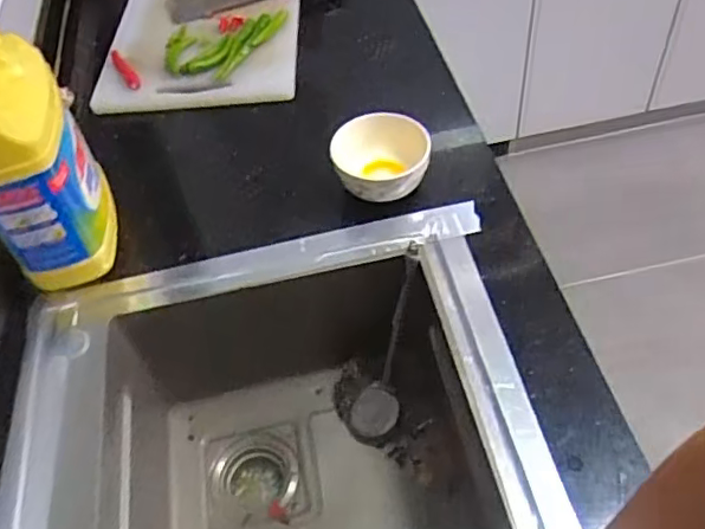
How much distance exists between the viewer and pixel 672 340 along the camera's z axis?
1.50 metres

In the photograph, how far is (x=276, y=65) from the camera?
102.6cm

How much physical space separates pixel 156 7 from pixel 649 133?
149.9cm

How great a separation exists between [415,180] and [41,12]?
76.0 centimetres

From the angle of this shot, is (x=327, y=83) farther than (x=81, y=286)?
Yes

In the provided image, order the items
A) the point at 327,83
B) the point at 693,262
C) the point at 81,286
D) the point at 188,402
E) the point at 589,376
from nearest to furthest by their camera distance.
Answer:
the point at 589,376 → the point at 81,286 → the point at 188,402 → the point at 327,83 → the point at 693,262

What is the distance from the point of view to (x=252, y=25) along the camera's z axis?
1.10 metres

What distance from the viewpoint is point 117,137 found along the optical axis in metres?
1.02

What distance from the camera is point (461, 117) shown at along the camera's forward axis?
1.29 m

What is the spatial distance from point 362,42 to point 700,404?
102.2 centimetres

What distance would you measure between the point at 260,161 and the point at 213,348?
305 mm

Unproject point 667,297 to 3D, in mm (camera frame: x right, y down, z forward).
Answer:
(761, 80, 1608)

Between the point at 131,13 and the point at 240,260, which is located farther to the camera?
the point at 131,13

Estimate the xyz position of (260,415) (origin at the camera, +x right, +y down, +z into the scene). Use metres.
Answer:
(-0.122, 0.201, 0.910)

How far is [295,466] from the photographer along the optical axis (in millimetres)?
890

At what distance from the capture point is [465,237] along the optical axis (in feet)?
2.61

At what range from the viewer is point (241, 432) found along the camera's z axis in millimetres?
899

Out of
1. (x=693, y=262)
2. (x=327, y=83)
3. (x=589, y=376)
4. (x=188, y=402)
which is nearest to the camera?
(x=589, y=376)

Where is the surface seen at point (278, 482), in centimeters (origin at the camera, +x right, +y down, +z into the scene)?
(-9.6, 28.2, 88.9)

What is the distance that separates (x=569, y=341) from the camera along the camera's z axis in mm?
684

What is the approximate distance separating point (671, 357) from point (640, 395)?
0.12 meters

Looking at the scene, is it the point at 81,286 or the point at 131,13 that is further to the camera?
the point at 131,13

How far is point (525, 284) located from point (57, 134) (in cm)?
50.9
